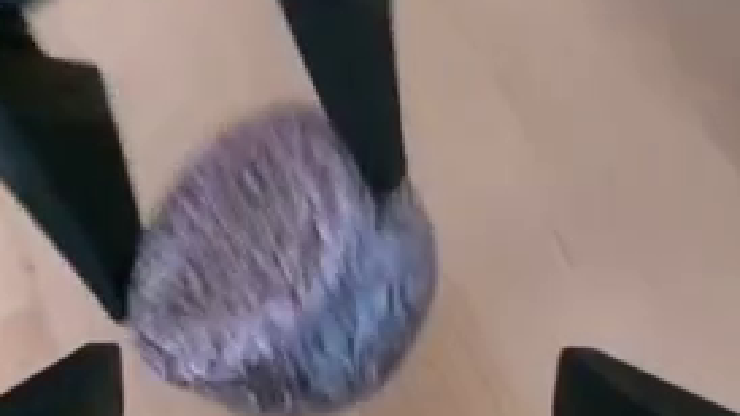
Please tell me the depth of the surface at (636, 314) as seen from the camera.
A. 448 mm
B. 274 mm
B
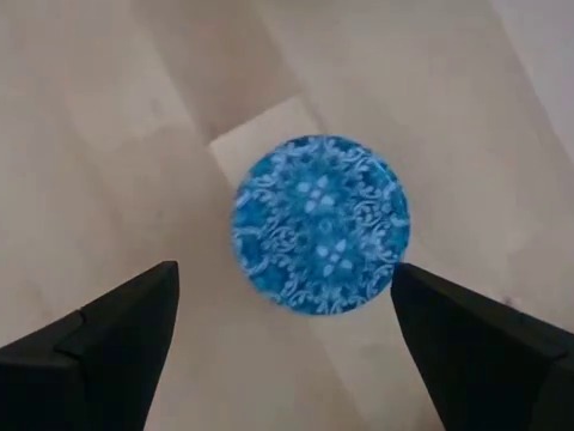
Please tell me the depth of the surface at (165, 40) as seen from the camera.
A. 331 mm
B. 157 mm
B
